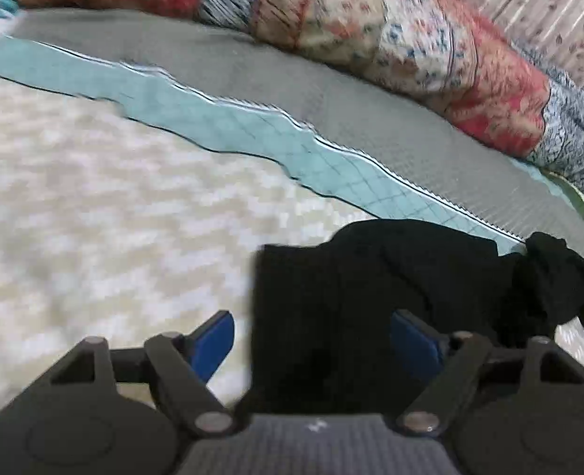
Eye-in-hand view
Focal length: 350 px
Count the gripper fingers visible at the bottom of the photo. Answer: There are two gripper fingers.
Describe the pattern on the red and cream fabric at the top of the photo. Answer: It has a floral pattern.
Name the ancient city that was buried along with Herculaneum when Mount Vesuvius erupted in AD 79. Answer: Pompeii
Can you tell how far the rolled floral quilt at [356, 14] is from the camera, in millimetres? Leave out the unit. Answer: 430
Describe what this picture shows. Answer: A gripper with blue parts on its fingers is close to a black piece of fabric lying on a cream, teal and grey cover, with a bundle of red and cream floral fabric behind it.
